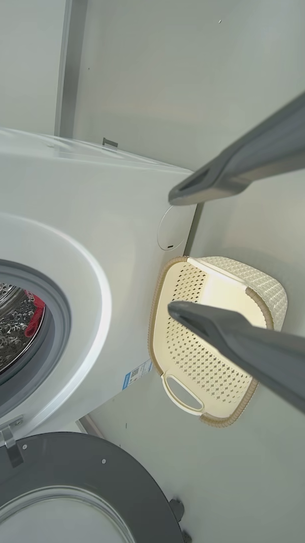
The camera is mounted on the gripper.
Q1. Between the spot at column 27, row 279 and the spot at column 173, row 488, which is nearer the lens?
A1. The spot at column 27, row 279.

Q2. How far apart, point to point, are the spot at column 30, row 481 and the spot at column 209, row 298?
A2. Roughly 46.6 centimetres.

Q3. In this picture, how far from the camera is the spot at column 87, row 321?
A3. Roughly 48.8 centimetres.

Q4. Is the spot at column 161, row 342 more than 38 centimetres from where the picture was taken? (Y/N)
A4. Y.

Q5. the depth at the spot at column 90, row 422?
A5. Roughly 126.1 centimetres.

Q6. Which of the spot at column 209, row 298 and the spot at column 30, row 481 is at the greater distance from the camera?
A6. The spot at column 209, row 298.

